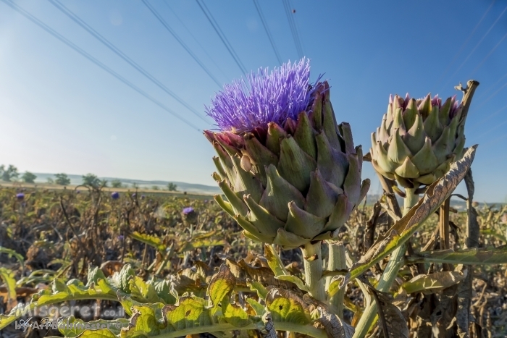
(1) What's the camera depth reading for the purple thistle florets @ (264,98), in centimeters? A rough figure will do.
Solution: approx. 28 centimeters
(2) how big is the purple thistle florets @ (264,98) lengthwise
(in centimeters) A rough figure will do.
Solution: approx. 7 centimeters
